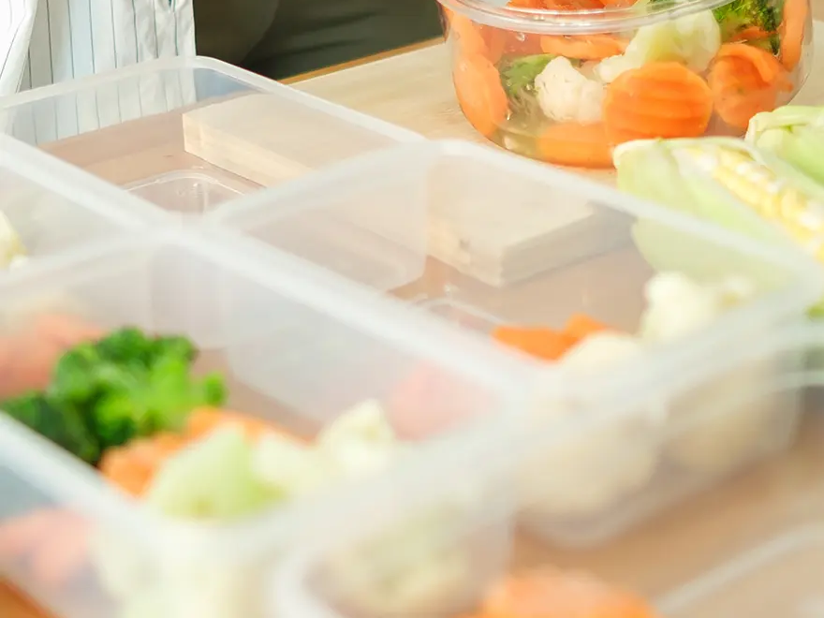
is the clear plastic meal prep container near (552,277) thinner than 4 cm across No.
